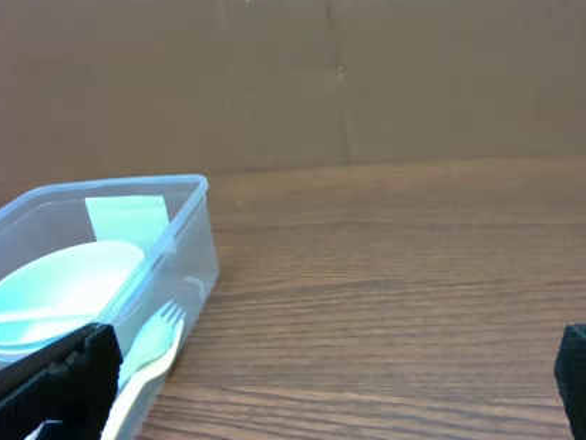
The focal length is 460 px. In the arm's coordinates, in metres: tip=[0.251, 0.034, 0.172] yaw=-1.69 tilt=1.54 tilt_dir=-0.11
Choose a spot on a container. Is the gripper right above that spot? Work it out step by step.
Container: at (131, 220)
Where the gripper would land: below the image
Gap right in the image ≈ -0.211 m
Gap up in the image ≈ 0.307 m
Image right, in the arm's axes = (cos(yaw), sin(yaw)) = (cos(-1.69), sin(-1.69)) = (-0.119, -0.993)
Image up, in the arm's axes = (-sin(yaw), cos(yaw)) = (0.993, -0.119)
Move = gap right × image right + gap up × image up = -0.211 × (-0.119, -0.993) + 0.307 × (0.993, -0.119) = (0.330, 0.173) m
Target = tip + move = (0.251, 0.034) + (0.330, 0.173) = (0.581, 0.207) m
Distance to move = √(0.330² + 0.173²) = 0.373 m
Lined up (within 0.02 m)? 0.373 ≥ 0.02, so no
